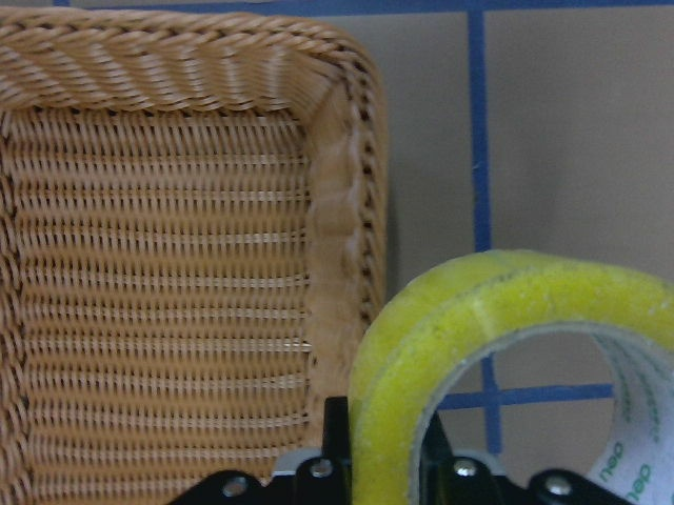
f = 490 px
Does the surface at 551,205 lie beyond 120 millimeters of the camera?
Yes
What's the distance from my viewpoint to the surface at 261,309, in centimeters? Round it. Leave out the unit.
30
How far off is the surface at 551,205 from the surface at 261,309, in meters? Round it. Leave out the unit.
0.19
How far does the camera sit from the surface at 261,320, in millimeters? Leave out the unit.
300
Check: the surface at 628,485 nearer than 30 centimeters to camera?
Yes
